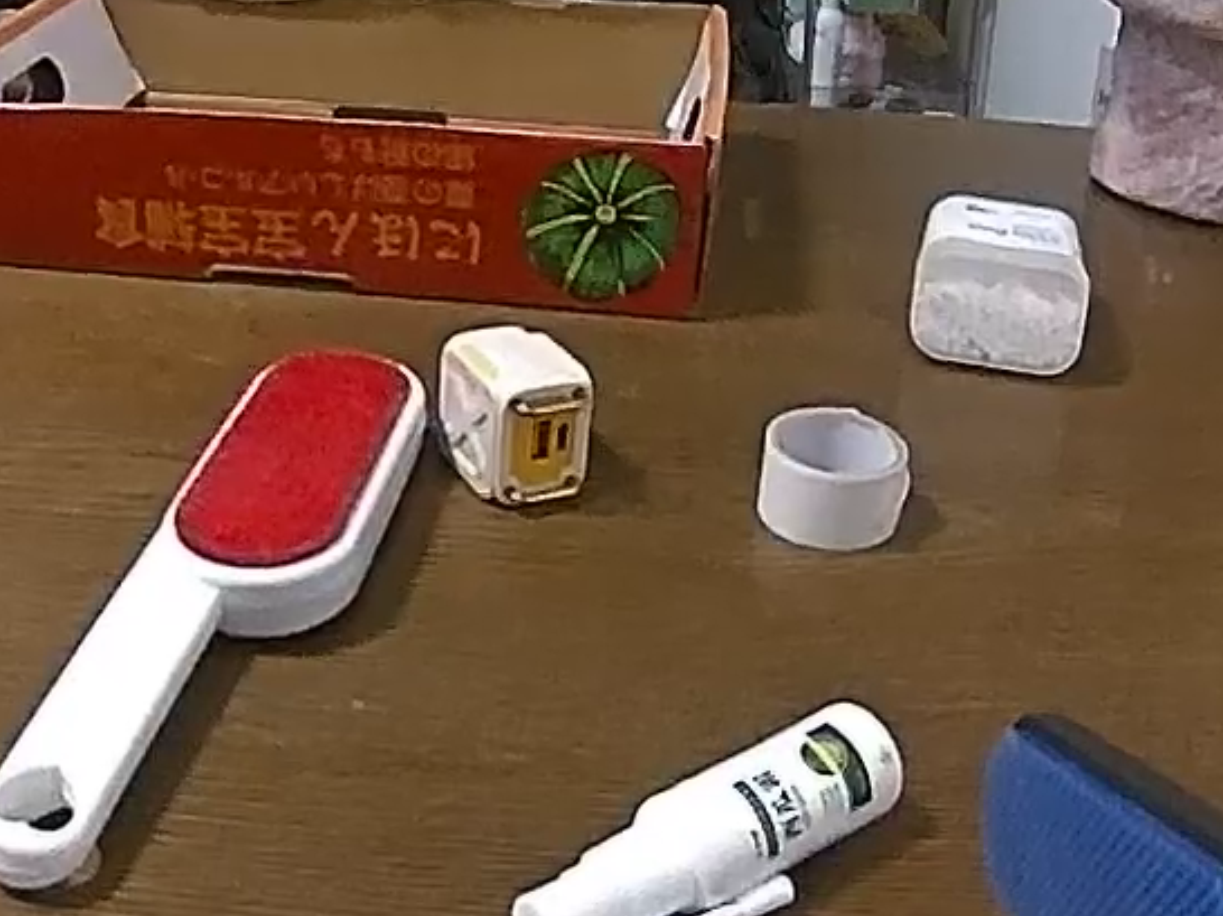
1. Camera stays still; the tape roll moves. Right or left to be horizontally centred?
left
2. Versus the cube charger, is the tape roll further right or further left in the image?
right
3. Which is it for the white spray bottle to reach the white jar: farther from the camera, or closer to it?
farther
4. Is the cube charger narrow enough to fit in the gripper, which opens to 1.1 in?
no
